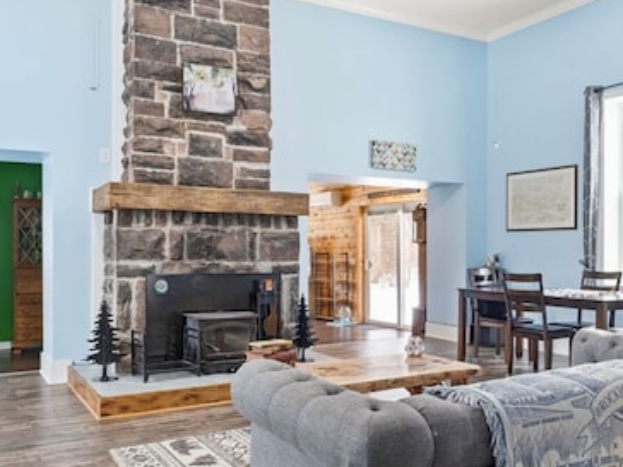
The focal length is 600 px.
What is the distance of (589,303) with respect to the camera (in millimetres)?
4769

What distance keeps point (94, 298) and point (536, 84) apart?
528 centimetres

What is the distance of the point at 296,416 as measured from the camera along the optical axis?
65.9 inches

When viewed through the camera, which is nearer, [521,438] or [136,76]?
[521,438]

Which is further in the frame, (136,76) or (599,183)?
(599,183)

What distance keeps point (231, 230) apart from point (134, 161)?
0.98 metres

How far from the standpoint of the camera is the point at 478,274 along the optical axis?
692cm

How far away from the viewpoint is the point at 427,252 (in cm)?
803

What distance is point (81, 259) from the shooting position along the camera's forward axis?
16.5ft

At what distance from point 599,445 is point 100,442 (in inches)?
105

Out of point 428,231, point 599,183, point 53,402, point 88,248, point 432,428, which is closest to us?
point 432,428

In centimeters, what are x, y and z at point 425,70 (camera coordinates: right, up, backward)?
(131, 188, -721)

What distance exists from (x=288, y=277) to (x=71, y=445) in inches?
101

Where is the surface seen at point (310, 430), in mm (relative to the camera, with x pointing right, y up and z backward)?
(-4, -540, -1602)

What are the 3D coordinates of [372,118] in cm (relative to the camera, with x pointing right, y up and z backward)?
(66, 126, -681)

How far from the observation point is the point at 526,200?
7.02m

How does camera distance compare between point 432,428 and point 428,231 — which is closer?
point 432,428

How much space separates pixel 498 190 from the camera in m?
7.39

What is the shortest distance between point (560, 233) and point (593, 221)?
0.47m

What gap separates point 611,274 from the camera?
560cm

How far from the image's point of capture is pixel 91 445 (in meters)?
3.30

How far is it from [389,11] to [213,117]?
108 inches

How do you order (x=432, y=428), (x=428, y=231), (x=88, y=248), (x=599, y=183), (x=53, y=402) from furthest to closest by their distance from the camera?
(x=428, y=231), (x=599, y=183), (x=88, y=248), (x=53, y=402), (x=432, y=428)
